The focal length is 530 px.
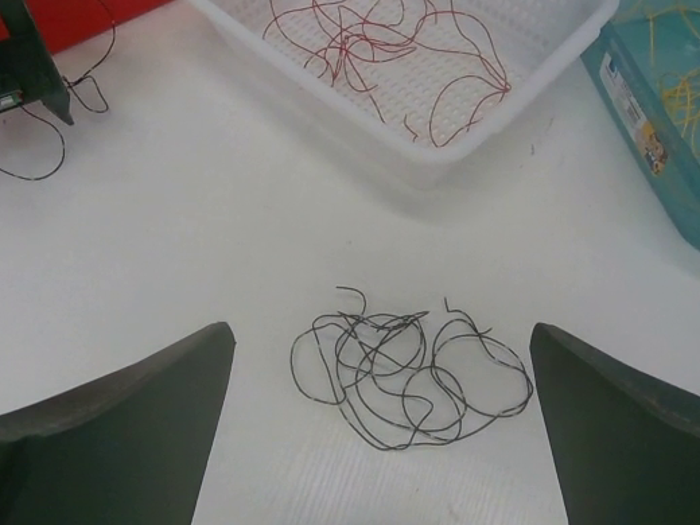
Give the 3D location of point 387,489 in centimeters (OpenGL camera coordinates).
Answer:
(2.7, -16.4, -37.5)

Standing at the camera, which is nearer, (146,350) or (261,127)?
(146,350)

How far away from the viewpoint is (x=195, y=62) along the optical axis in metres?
0.578

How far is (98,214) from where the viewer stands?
496mm

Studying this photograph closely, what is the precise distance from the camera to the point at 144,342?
43.8 centimetres

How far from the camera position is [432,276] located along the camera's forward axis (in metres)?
0.447

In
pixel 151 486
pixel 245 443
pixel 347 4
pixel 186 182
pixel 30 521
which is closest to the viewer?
pixel 30 521

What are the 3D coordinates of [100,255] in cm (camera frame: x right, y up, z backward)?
(-22.0, 0.6, -47.7)

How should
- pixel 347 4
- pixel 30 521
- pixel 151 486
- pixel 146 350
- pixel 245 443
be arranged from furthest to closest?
pixel 347 4
pixel 146 350
pixel 245 443
pixel 151 486
pixel 30 521

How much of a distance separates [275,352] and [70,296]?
0.187 metres

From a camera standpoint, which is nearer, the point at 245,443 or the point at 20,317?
the point at 245,443

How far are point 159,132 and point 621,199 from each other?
44.9 cm

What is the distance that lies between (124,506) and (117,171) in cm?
48.1

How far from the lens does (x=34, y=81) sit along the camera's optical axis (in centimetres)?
43.1

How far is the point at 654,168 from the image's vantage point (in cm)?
44.7

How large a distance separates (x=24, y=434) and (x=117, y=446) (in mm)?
18

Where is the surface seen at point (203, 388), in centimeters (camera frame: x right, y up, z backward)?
(-3.6, -3.1, -13.0)

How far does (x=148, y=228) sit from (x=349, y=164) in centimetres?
19.3

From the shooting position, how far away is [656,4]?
1.836 ft

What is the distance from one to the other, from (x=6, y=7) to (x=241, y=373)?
0.344m

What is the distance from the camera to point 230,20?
451 millimetres

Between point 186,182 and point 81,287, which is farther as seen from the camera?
point 186,182

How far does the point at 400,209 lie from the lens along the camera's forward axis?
479 mm
